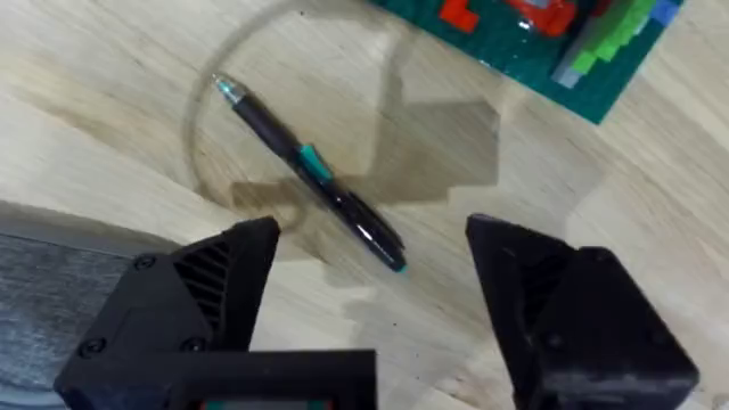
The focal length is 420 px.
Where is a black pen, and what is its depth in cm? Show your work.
Location: (358, 215)
Endpoints: (219, 74), (406, 263)
Span in the image = √((406 - 219)² + (263 - 74)²) = 266 px
Actual span ≈ 14.2 cm
Distance = focal length × actual span / span in the image = 420 × 14.2 / 266 = 22.4 cm
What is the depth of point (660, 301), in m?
0.270
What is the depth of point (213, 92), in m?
0.207
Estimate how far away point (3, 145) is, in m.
0.212
